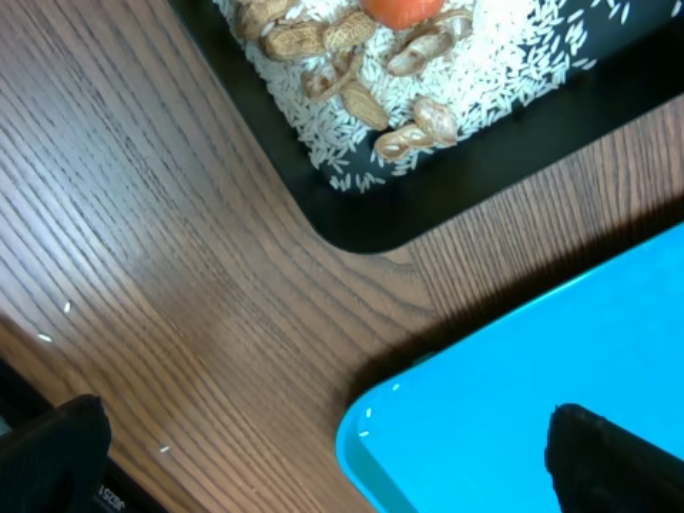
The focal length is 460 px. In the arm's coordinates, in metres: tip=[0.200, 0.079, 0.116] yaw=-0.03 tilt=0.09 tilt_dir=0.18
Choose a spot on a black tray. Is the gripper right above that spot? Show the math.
Black tray: at (659, 56)
Going straight down, the gripper lands at: (303, 217)
Error right in the image ~ 0.135 m
Error up in the image ~ 0.067 m
Image right, in the arm's axes = (cos(yaw), sin(yaw)) = (cos(-0.03), sin(-0.03)) = (1.000, -0.030)
Image up, in the arm's axes = (-sin(yaw), cos(yaw)) = (0.030, 1.000)
Move = error right * image right + error up * image up = 0.135 * (1.000, -0.030) + 0.067 * (0.030, 1.000) = (0.137, 0.063) m
Goal = tip + move = (0.200, 0.079) + (0.137, 0.063) = (0.337, 0.142) m
Distance to move = sqrt(0.137**2 + 0.063**2) = 0.151 m
Lined up (within 0.02 m)? 0.151 >= 0.02, so no
